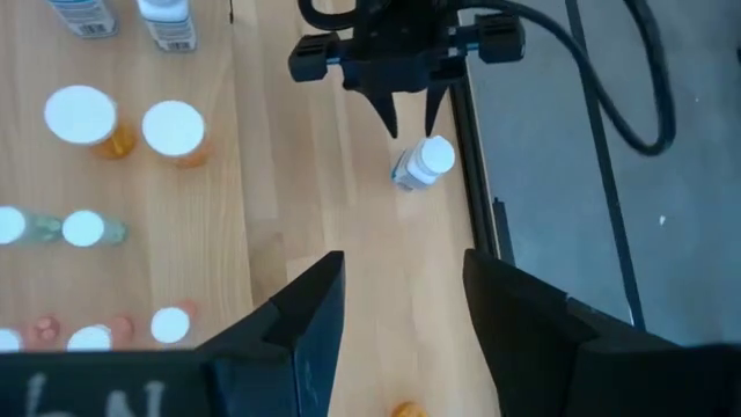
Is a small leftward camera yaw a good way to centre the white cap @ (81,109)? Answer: Yes.
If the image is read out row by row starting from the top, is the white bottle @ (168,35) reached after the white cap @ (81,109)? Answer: No.
